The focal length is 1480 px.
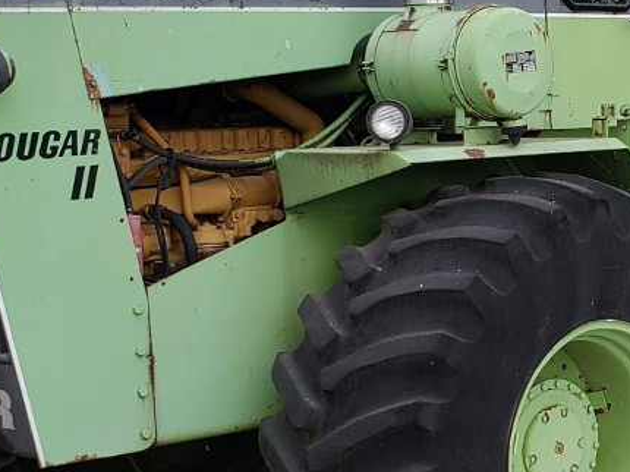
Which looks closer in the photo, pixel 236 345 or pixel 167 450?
pixel 236 345

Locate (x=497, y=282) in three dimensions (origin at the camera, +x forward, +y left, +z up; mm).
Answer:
(4012, -496, -126)

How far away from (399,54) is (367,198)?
0.44m

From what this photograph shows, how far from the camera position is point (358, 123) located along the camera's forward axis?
475cm

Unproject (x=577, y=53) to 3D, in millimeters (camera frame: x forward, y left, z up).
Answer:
(5121, -918, 639)

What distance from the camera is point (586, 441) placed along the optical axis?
450 cm

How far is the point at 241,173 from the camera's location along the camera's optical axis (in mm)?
4518

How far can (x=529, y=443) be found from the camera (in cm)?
434

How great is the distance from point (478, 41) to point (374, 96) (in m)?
0.43

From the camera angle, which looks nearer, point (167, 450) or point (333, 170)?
point (333, 170)

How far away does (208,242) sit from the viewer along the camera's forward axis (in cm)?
441

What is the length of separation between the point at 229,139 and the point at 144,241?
20.2 inches

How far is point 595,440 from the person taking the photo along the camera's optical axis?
4.53 metres

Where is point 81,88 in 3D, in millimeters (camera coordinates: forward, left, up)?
(3980, 614, 389)

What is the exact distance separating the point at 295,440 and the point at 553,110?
174 cm

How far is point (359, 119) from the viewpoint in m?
4.74

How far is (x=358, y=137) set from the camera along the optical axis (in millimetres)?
4755

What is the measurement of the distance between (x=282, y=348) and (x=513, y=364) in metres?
0.70

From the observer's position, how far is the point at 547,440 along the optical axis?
14.4 feet

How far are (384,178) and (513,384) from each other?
2.51 feet
